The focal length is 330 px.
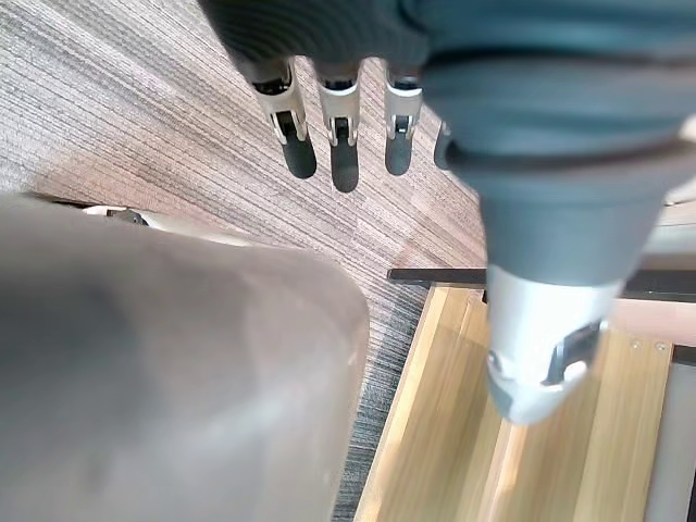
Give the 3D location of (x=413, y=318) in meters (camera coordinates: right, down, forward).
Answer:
(0.109, 0.093, 0.642)

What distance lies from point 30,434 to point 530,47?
119 millimetres

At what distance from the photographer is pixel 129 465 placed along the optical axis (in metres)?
0.06

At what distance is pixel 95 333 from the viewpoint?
2.73 inches

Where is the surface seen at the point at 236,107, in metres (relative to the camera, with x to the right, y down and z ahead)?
(-0.174, -0.234, 0.468)

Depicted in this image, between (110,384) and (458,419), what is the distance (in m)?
0.60

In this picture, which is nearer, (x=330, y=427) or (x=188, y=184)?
(x=330, y=427)

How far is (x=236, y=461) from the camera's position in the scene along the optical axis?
0.08 meters

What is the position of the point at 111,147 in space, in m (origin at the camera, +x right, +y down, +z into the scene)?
(-0.288, -0.144, 0.382)

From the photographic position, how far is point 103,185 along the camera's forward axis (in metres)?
0.38

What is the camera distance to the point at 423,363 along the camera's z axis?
21.70 inches

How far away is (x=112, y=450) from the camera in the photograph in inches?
2.38

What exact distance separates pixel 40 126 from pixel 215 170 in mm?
179

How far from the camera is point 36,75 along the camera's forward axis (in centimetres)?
34.8

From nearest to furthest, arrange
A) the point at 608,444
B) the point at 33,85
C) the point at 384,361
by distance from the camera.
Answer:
the point at 33,85 < the point at 608,444 < the point at 384,361

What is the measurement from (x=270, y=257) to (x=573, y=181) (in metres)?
0.10

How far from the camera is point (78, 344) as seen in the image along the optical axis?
66 millimetres

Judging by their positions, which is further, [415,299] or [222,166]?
[415,299]

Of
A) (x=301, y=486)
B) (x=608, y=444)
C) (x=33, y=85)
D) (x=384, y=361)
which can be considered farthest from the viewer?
(x=384, y=361)

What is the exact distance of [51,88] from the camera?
0.35 meters

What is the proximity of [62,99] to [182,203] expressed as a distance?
15.9 centimetres

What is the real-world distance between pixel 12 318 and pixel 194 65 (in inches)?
19.37

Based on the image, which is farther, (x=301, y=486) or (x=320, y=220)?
(x=320, y=220)
